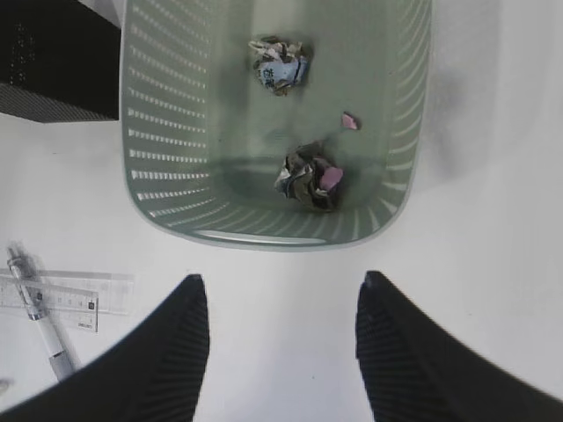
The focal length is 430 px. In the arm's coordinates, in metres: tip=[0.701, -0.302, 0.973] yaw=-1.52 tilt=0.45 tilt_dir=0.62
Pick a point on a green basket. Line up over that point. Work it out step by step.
Green basket: at (208, 135)
Going straight down, the gripper lands at: (322, 237)
Error right in the image ≈ -0.093 m
Error up in the image ≈ 0.058 m
Image right, in the arm's axes = (cos(yaw), sin(yaw)) = (cos(-1.52), sin(-1.52)) = (0.051, -0.999)
Image up, in the arm's axes = (-sin(yaw), cos(yaw)) = (0.999, 0.051)
Move = error right × image right + error up × image up = -0.093 × (0.051, -0.999) + 0.058 × (0.999, 0.051) = (0.053, 0.096) m
New position = tip + move = (0.701, -0.302) + (0.053, 0.096) = (0.754, -0.206) m
Length of the move = √(0.053² + 0.096²) = 0.110 m
Lined up before the move (within 0.02 m)? 0.110 ≥ 0.02, so no
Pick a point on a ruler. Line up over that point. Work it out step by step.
Ruler: at (73, 307)
Going straight down, the gripper lands at: (322, 237)
Error right in the image ≈ -0.206 m
Error up in the image ≈ -0.073 m
Image right, in the arm's axes = (cos(yaw), sin(yaw)) = (cos(-1.52), sin(-1.52)) = (0.051, -0.999)
Image up, in the arm's axes = (-sin(yaw), cos(yaw)) = (0.999, 0.051)
Move = error right × image right + error up × image up = -0.206 × (0.051, -0.999) + (-0.073) × (0.999, 0.051) = (-0.083, 0.202) m
New position = tip + move = (0.701, -0.302) + (-0.083, 0.202) = (0.618, -0.100) m
Length of the move = √((-0.083)² + 0.202²) = 0.218 m
Lined up before the move (within 0.02 m)? 0.218 ≥ 0.02, so no
